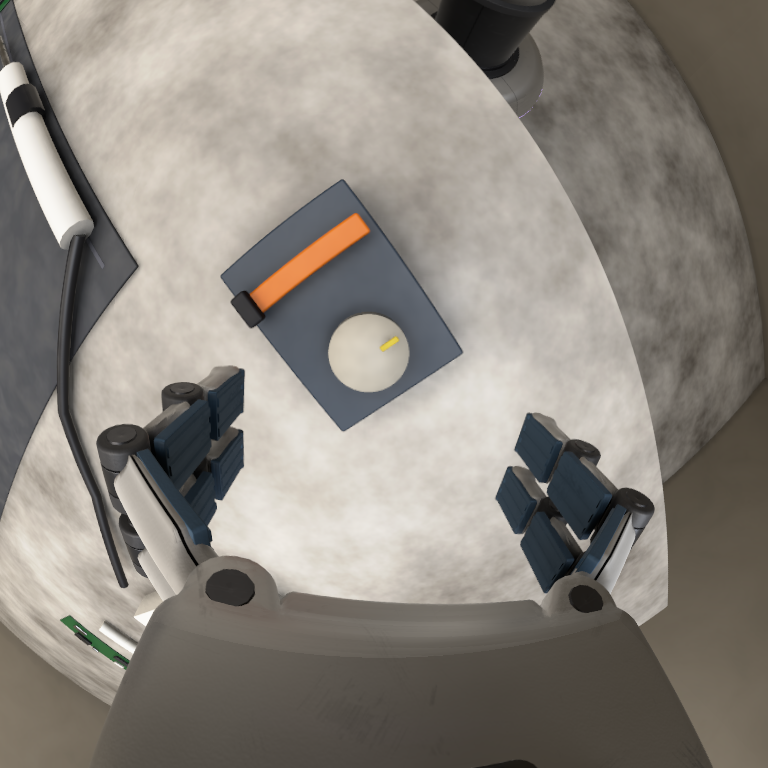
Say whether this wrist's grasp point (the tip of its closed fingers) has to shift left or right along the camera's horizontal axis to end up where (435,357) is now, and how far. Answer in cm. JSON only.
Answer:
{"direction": "right", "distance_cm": 3.8}

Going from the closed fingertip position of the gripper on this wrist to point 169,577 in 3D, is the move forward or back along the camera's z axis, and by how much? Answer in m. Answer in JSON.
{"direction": "back", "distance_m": 0.099}

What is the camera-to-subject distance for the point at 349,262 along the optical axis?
0.222 metres

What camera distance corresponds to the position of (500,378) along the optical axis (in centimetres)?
30.3

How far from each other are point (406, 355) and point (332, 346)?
0.162 ft

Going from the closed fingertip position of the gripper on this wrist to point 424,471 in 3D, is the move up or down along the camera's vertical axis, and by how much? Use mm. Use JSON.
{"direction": "down", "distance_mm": 61}

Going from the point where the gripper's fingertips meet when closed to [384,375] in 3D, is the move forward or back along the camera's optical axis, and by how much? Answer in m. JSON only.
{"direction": "forward", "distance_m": 0.083}

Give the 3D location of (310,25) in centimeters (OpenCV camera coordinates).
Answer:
(-6.4, -31.4, 18.4)

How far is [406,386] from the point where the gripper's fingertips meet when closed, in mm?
111

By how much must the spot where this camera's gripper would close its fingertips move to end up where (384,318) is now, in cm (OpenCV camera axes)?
(0.1, -6.7, 7.6)

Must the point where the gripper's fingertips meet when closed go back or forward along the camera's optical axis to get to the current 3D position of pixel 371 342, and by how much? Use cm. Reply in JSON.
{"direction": "forward", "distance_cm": 7.3}

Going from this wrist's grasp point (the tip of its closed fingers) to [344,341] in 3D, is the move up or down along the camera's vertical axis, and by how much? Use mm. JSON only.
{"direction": "up", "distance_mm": 52}

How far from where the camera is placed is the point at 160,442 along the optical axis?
0.247 feet

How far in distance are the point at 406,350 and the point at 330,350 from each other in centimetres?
5.0

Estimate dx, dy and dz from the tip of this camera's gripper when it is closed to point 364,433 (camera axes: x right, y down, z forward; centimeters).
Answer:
(-1.7, 2.0, 16.9)

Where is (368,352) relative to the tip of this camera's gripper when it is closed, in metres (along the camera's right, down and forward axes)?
(-0.009, -0.045, 0.075)

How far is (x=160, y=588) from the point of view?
6.7 cm

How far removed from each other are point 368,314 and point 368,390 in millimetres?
52

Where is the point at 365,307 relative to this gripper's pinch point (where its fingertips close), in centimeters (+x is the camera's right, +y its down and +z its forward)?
(-1.2, -7.7, 8.6)

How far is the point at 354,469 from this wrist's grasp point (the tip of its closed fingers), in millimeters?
193
